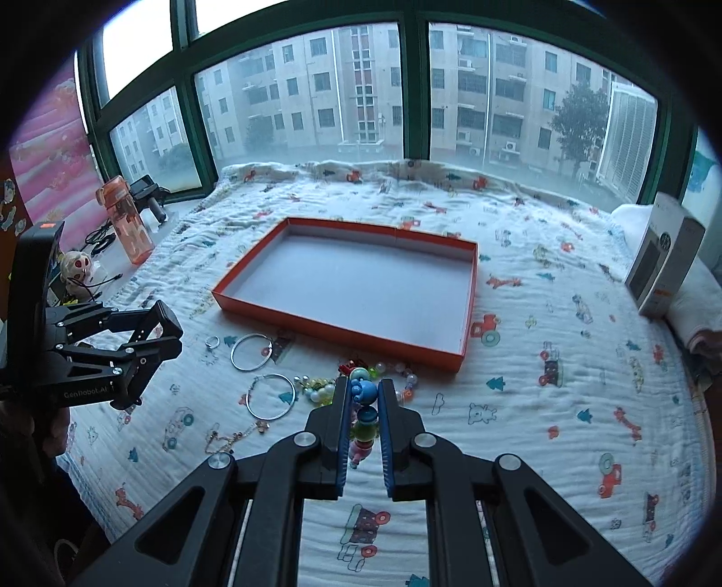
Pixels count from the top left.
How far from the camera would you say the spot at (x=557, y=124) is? Roughly 37.3cm
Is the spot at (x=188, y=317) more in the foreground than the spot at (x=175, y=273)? Yep
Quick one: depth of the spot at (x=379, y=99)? Roughly 46.3cm
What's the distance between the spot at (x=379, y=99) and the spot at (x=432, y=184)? Roughly 22.5cm
